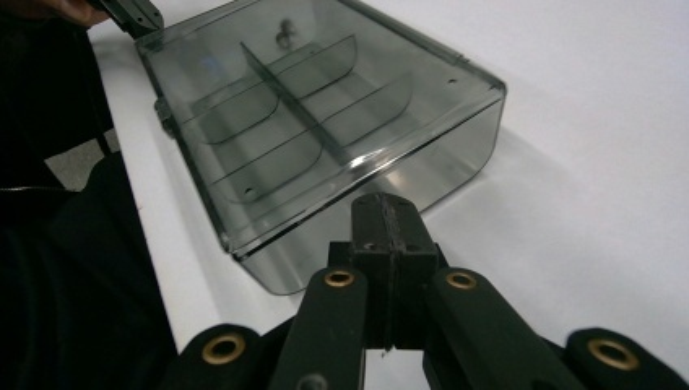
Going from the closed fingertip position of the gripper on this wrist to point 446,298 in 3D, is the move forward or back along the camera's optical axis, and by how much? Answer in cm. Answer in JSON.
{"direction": "back", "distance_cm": 4.8}

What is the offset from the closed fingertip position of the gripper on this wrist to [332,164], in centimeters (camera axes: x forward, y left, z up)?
(8.0, 1.5, 2.3)

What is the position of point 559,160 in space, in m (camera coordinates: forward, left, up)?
(0.171, -0.105, 0.017)

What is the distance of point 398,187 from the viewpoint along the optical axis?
142 millimetres

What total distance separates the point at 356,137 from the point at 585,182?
115 millimetres

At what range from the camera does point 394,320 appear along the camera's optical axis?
0.251 feet

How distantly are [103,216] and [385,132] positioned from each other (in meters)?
0.272

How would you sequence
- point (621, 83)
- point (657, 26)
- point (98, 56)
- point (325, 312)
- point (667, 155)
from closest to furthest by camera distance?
point (325, 312) < point (667, 155) < point (621, 83) < point (657, 26) < point (98, 56)

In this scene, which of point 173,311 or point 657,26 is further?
point 657,26

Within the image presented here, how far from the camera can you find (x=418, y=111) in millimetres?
198

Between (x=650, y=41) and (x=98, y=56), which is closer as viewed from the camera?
(x=650, y=41)

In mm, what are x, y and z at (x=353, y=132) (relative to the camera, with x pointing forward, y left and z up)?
(206, -6, 36)

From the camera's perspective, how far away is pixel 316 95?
0.773 feet

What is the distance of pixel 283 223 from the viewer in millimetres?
123

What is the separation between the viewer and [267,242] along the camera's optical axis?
0.399 feet

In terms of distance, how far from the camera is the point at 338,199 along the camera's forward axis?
0.127m

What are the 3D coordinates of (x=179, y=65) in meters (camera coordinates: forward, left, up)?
(0.234, 0.110, 0.086)

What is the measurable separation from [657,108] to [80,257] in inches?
16.00

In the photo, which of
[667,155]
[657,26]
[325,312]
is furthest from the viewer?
[657,26]

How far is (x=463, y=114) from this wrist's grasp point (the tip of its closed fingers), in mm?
59

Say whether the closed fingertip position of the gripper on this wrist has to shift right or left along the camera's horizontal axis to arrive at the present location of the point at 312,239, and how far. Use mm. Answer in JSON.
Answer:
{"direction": "left", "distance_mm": 21}

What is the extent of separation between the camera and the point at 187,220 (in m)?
0.194

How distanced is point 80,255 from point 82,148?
1.286 meters

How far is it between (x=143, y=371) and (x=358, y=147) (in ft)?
0.695

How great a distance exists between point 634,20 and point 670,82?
2.43 inches

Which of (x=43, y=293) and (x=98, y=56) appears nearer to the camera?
(x=43, y=293)

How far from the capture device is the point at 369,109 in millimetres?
215
